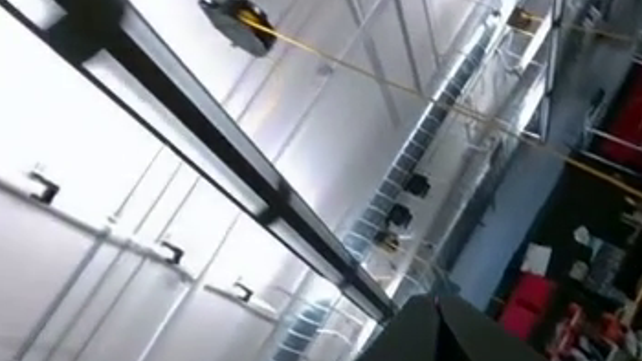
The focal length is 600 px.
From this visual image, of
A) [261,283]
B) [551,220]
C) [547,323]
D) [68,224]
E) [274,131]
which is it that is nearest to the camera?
[547,323]

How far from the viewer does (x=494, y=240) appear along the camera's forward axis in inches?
182.87

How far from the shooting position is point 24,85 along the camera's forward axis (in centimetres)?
228.3

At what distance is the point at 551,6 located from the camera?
4.822m

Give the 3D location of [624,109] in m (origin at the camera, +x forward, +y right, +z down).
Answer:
(4.663, 2.477, -0.587)

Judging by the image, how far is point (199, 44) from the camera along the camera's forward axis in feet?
9.059

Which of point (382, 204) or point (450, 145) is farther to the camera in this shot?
point (450, 145)

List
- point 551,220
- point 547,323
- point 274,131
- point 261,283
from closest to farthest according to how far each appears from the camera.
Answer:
1. point 547,323
2. point 274,131
3. point 261,283
4. point 551,220

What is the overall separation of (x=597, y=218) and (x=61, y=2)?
4.203 metres

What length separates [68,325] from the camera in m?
2.946

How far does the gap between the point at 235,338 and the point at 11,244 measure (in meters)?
1.785

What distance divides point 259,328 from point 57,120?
2235mm

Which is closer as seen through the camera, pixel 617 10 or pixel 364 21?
pixel 364 21

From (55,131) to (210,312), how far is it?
1.641 m

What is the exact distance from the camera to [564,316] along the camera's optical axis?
7.699ft

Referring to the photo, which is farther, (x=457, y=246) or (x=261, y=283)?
(x=457, y=246)

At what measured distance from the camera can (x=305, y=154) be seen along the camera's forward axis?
366.1 centimetres

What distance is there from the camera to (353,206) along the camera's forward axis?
173.52 inches

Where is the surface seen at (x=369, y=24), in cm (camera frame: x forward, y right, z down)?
(370.2, 30.8, -95.5)

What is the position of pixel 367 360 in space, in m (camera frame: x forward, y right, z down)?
(0.075, 0.006, 0.023)

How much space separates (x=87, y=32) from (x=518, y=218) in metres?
4.006

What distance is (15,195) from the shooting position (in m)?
2.467

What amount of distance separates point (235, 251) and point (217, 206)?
32.8cm
